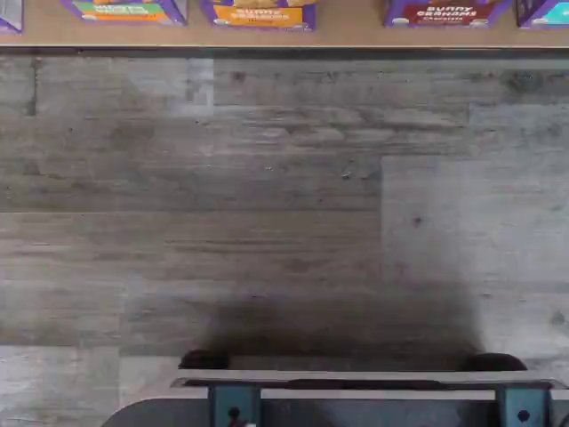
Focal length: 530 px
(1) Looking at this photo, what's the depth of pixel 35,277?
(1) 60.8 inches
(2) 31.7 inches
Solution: 2
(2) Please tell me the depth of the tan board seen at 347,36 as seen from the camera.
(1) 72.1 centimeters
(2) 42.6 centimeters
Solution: 1
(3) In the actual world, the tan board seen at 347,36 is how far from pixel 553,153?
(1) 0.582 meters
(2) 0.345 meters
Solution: 2
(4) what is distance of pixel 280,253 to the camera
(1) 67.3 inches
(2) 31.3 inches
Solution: 2
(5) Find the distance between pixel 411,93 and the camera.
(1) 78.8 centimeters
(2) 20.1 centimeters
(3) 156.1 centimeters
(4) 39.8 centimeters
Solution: 1
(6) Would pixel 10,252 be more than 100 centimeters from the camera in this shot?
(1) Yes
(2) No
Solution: 2
